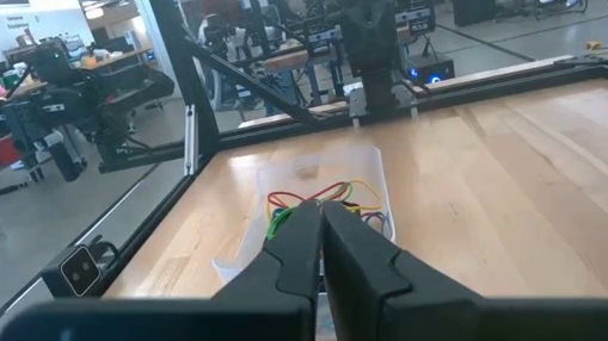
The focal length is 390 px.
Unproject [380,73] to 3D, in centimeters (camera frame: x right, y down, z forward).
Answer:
(13.8, -17.7, 71.0)

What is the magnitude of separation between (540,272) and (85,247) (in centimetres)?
45.2

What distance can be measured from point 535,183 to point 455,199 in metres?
0.087

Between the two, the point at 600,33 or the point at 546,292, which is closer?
the point at 546,292

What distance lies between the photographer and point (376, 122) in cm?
74.3

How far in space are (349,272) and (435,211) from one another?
1.231ft

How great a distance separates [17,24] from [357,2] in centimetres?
463.5

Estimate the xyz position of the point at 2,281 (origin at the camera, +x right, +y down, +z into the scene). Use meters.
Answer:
(-1.627, 0.604, 2.033)

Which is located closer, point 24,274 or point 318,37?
point 318,37

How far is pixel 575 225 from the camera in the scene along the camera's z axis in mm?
360

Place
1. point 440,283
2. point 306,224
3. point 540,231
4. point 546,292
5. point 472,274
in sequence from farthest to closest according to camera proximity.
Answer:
point 540,231
point 472,274
point 546,292
point 306,224
point 440,283

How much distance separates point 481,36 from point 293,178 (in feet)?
12.646

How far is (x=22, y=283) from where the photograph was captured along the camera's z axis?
1972 mm

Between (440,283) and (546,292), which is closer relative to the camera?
(440,283)

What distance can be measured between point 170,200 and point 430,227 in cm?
40.5

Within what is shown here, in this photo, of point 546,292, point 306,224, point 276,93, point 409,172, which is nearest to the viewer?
point 306,224

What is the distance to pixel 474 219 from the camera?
40.0 centimetres

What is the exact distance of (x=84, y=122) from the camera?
0.806m

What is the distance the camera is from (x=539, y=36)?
3.429 meters

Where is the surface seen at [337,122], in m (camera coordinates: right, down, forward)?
(0.065, -0.095, 0.765)

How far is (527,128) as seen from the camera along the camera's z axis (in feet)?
1.863

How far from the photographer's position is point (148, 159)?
0.856 metres

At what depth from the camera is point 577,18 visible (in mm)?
3625
